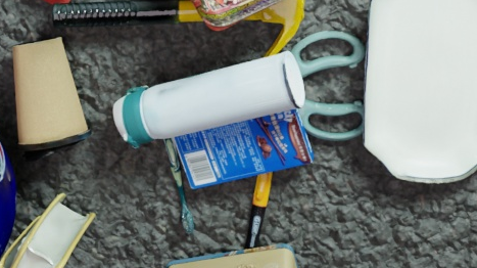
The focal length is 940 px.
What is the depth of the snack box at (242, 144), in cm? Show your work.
Edge pixels: (179, 168), (308, 138)
True size across the view ~ 15.9 cm
Size in the image = sqrt((308 - 179)**2 + (168 - 138)**2) = 132 px
Distance = focal length * true size / size in the image = 940 * 15.9 / 132 = 113.2 cm
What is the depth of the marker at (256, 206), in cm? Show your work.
Edge pixels: (265, 173), (253, 248)
True size across the view ~ 9.5 cm
Size in the image = sqrt((265 - 253)**2 + (248 - 173)**2) = 76 px
Distance = focal length * true size / size in the image = 940 * 9.5 / 76 = 117.5 cm
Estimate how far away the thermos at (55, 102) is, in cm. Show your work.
Edge pixels: (33, 42), (56, 148)
True size across the view ~ 13.2 cm
Size in the image = sqrt((56 - 33)**2 + (148 - 42)**2) = 108 px
Distance = focal length * true size / size in the image = 940 * 13.2 / 108 = 114.9 cm
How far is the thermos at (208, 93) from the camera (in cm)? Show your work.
Edge pixels: (114, 123), (301, 77)
True size across the view ~ 22.5 cm
Size in the image = sqrt((301 - 114)**2 + (123 - 77)**2) = 193 px
Distance = focal length * true size / size in the image = 940 * 22.5 / 193 = 109.6 cm
